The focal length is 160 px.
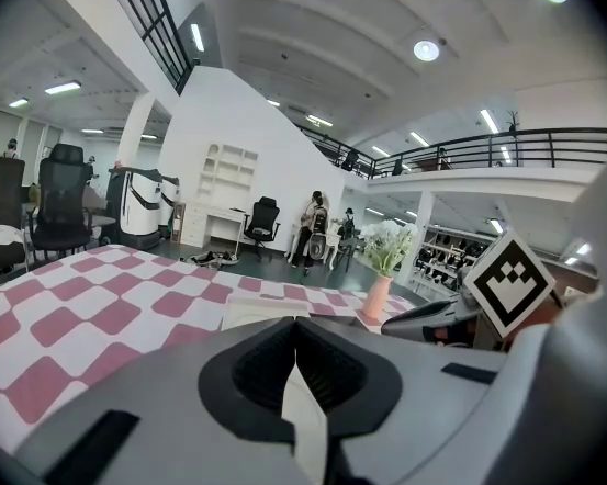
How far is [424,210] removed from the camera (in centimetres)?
310.0

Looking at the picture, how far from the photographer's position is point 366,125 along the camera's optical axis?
3984 millimetres

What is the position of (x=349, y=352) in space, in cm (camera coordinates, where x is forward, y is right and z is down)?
(6.5, 2.1, 4.9)

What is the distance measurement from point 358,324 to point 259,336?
0.304 metres

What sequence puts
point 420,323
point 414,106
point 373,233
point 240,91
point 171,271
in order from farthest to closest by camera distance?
point 414,106
point 240,91
point 373,233
point 171,271
point 420,323

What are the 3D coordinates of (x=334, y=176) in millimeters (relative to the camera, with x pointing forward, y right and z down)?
(3345, 663, -1401)

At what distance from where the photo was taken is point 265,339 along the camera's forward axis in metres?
0.076

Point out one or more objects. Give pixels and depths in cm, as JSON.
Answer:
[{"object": "lid", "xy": [269, 308], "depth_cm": 25.4}]

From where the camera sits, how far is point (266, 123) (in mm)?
2613

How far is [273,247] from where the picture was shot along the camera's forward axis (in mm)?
3205

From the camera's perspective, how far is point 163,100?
1.710 m

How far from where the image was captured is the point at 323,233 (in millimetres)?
2751

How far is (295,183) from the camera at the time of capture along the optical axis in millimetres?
3072

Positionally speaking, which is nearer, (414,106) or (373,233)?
(373,233)

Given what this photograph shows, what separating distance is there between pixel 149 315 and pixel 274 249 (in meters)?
3.025

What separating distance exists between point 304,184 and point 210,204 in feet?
5.959

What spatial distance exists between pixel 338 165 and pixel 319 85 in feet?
7.131

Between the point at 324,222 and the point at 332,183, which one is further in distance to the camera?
the point at 332,183
